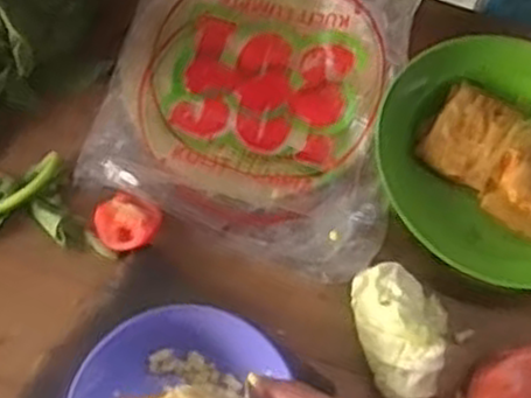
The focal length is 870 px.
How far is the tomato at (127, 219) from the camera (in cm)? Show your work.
Endpoints: (91, 222), (162, 222)
Real size ~ 5.3 cm
Apparent size = 162 - 91 = 71 px
Depth = focal length * real size / apparent size = 870 * 5.3 / 71 = 64.9 cm
